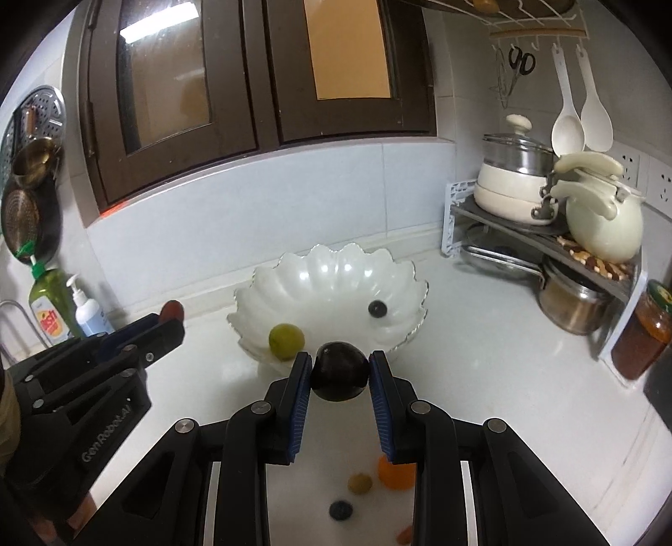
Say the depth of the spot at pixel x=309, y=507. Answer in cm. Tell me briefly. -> Around 18.5 centimeters.
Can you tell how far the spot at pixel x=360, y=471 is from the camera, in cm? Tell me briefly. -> It's roughly 21.6 centimeters from the lens.
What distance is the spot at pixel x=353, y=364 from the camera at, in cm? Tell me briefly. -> It's 11.3 centimeters away.
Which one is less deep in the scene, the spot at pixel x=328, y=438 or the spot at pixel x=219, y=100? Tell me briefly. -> The spot at pixel x=328, y=438 is in front.
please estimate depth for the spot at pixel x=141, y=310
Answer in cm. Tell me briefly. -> Roughly 42.0 centimeters.
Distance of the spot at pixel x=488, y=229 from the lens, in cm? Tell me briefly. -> Around 54.7 centimeters.
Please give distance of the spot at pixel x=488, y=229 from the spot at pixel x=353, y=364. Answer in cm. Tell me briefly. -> 59.0 centimeters
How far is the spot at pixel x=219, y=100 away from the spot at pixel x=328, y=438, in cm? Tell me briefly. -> About 55.3 centimeters apart.
